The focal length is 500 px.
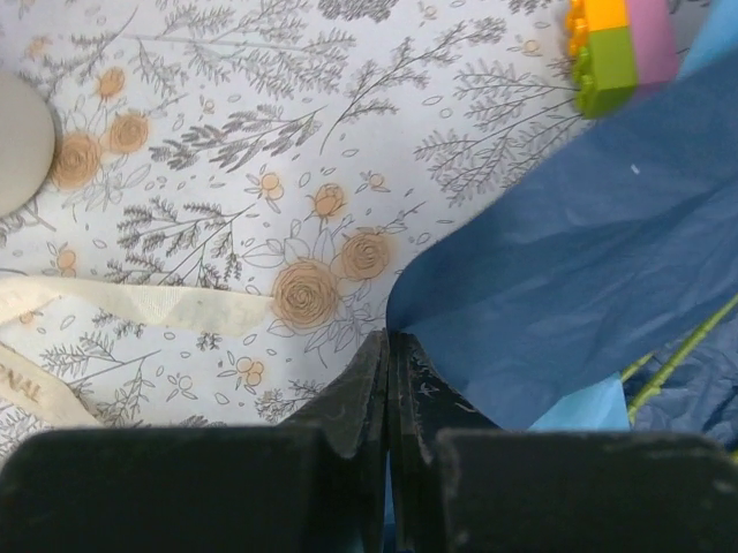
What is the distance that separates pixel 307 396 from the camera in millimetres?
271

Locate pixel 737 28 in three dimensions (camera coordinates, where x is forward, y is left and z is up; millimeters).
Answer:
(207, -163, 110)

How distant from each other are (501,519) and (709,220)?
23.6cm

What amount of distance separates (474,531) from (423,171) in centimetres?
26.1

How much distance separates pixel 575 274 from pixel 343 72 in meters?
0.18

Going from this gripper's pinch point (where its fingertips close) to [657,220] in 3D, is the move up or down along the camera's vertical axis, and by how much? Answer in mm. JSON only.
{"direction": "up", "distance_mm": 45}

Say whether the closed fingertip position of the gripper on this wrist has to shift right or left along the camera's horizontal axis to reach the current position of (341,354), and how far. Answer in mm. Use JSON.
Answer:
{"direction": "left", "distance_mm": 23}

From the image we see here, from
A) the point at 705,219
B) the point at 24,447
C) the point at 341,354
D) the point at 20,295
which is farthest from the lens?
the point at 20,295

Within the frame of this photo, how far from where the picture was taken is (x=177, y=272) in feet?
0.99

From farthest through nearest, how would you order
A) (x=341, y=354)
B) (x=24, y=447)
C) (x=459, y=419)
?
1. (x=341, y=354)
2. (x=459, y=419)
3. (x=24, y=447)

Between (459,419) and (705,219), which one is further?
(705,219)

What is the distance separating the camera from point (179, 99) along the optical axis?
320 millimetres

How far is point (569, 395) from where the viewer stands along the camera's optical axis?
0.22 meters

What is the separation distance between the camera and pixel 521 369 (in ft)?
0.68

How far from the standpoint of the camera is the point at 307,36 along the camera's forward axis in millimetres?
308

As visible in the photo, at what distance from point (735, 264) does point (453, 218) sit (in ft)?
0.45

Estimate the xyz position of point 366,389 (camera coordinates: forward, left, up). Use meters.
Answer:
(0.096, 0.000, -0.022)

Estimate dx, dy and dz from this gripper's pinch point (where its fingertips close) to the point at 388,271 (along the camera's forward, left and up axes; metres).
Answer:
(0.124, -0.002, 0.023)

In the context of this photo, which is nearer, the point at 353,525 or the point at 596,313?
the point at 353,525

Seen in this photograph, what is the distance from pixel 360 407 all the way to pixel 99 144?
0.31 meters

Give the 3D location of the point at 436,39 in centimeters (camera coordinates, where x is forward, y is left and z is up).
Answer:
(29.0, -4.0, 13.9)

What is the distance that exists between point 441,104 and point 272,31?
119 mm

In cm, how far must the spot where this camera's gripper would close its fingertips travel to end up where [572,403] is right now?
11.8

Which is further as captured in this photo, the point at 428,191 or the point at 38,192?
the point at 38,192

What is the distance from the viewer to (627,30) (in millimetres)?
234

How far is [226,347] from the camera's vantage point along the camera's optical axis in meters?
0.29

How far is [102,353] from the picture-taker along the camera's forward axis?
0.30 m
